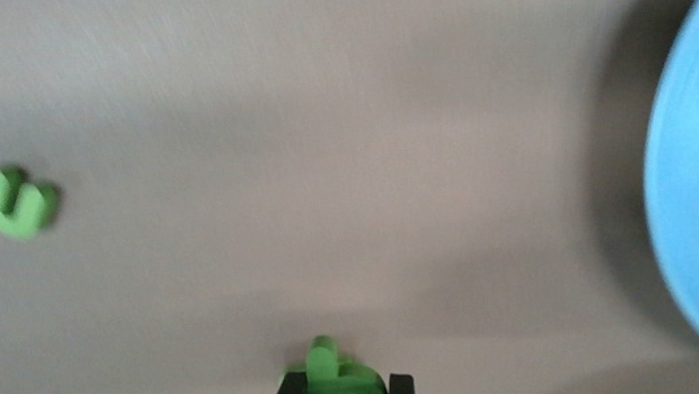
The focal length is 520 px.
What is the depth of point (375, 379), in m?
0.154
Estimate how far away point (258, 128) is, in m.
0.196
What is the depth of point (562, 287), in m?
0.211
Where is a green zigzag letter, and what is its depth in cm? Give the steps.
Pixel: (16, 207)
Endpoints: (1, 231), (24, 182)
Apparent size = sqrt((24 - 1)^2 + (231 - 182)^2) = 54 px
Real size ≈ 2.1 cm
Depth = focal length * real size / apparent size = 520 * 2.1 / 54 = 20.2 cm
